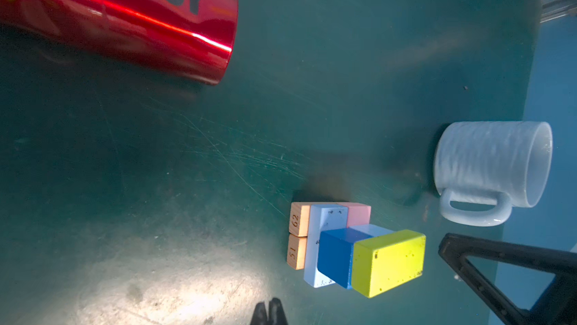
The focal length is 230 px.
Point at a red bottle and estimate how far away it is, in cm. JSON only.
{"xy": [136, 6], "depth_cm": 8.9}
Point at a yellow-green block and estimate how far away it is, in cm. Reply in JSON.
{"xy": [389, 257], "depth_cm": 14.6}
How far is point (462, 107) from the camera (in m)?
0.329
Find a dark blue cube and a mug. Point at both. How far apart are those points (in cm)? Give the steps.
Dark blue cube: at (337, 240), depth ≈ 16.2 cm
Mug: at (492, 159), depth ≈ 25.2 cm
Gap in the image plane ≈ 20.6 cm
Depth gap = 25.2 − 16.2 = 9.0 cm
Straight-line distance = √(gap in the image plane² + depth gap²) = √(20.6² + 9.0²) = 22.5 cm
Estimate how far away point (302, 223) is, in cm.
18.6
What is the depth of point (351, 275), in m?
0.153
